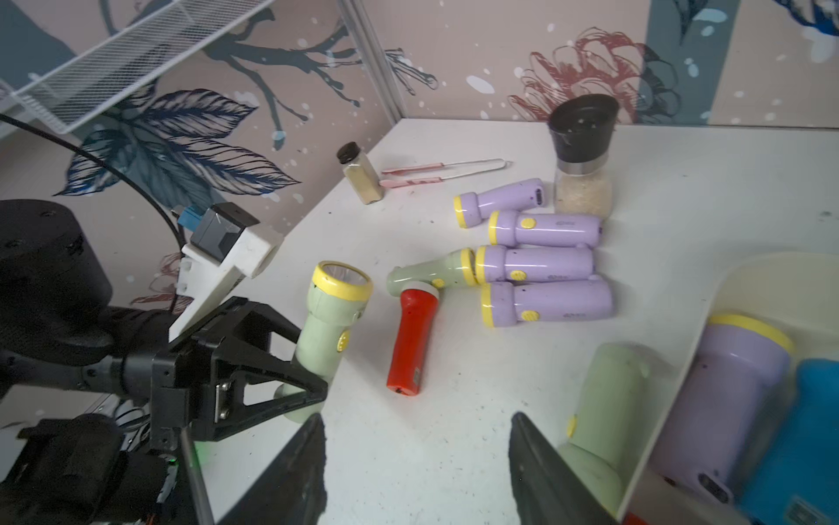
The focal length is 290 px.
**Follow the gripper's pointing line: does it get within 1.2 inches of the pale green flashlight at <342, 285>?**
no

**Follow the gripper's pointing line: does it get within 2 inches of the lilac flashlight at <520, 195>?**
no

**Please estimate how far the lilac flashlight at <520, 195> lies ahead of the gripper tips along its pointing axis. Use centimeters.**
about 32.8 centimeters

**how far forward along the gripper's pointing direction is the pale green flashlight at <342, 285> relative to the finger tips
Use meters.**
about 0.115 meters

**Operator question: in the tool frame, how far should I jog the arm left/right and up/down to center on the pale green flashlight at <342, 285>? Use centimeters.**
5.4 centimeters to the left / 2.0 centimeters down

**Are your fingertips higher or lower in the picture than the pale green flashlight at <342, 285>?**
lower

